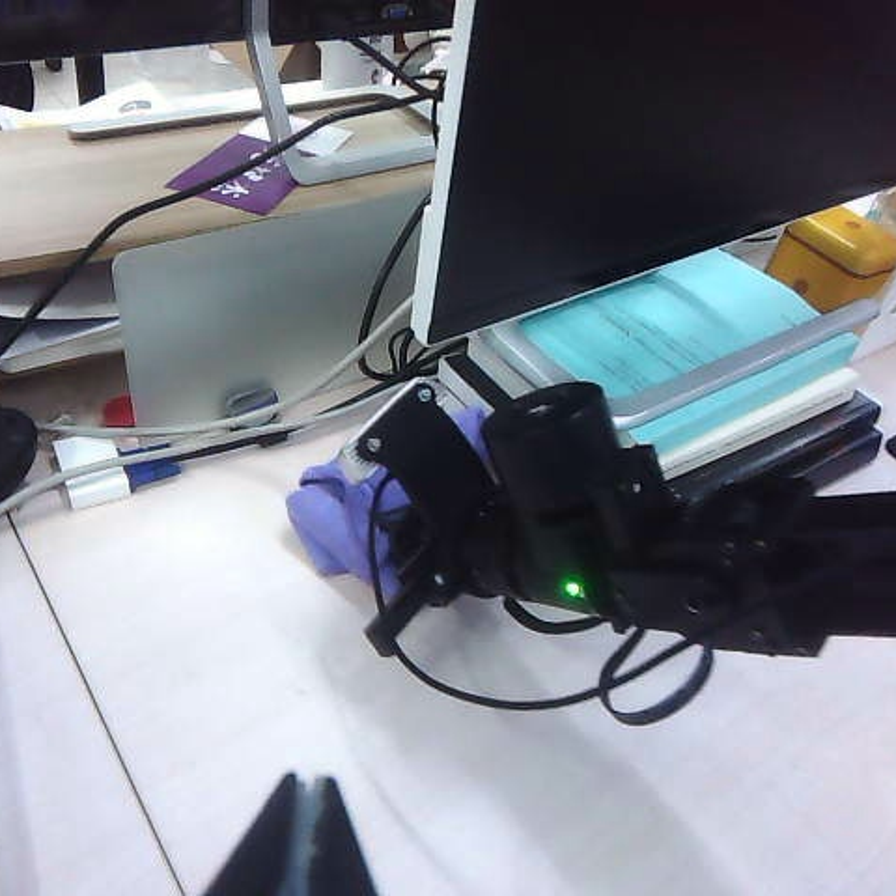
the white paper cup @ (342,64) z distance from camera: 83.4 cm
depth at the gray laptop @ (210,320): 58.5 cm
